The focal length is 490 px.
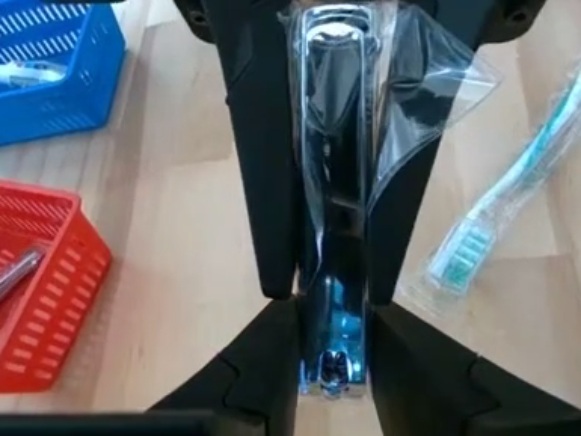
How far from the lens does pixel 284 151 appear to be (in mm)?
86

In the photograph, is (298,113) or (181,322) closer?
(298,113)

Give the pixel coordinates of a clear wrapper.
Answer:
(334, 142)

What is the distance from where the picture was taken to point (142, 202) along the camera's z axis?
32.3 cm

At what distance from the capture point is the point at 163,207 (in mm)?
316

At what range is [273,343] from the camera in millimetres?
80

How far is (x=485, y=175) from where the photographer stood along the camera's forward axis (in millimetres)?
266

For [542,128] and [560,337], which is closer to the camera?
[560,337]

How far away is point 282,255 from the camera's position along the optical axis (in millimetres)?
88

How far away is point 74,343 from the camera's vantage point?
0.284 metres

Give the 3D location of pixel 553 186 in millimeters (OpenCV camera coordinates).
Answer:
(136, -16, 252)

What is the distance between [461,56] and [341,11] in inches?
0.83

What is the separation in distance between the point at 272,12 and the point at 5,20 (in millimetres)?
415

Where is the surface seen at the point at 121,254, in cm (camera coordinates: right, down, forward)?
(-10.6, 2.3, 30.7)

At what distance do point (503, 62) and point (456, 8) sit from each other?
0.811 feet

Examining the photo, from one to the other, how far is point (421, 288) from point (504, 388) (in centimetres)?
18.5

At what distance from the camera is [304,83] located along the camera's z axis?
0.084m
